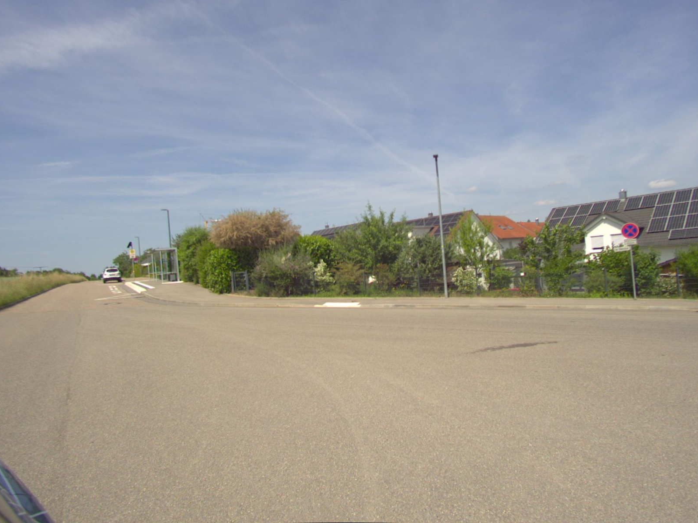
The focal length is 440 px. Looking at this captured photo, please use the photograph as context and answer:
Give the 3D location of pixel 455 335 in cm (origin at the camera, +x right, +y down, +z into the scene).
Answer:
(236, 160, 968)

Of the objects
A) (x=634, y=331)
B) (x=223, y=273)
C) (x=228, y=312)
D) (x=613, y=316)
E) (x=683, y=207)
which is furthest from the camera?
(x=683, y=207)

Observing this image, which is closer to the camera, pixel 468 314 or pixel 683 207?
pixel 468 314

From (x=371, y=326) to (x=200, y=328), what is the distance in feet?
14.9

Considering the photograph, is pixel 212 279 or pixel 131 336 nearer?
pixel 131 336

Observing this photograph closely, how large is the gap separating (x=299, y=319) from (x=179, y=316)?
4760mm

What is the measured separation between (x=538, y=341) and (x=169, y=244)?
1340 inches

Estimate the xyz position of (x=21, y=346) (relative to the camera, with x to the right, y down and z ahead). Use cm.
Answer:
(-679, 172, 900)

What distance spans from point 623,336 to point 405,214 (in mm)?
17254

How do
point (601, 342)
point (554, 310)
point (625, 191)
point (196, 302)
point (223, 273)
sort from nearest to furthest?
point (601, 342) < point (554, 310) < point (196, 302) < point (223, 273) < point (625, 191)

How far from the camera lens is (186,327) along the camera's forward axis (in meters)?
11.7

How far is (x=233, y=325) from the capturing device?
11.9 meters

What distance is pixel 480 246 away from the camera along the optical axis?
21.7 metres

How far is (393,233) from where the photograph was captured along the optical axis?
940 inches

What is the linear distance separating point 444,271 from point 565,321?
706cm

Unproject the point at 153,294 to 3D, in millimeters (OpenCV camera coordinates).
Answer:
(-10948, 1811, 24323)

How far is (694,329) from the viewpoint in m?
10.3

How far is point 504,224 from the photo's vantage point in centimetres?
7266

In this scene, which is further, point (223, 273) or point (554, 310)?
point (223, 273)

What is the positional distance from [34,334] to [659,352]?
1375 cm

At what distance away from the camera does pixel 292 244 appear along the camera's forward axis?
22356 mm

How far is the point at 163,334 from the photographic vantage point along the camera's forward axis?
10260mm

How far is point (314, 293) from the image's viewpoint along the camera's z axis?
2076 cm
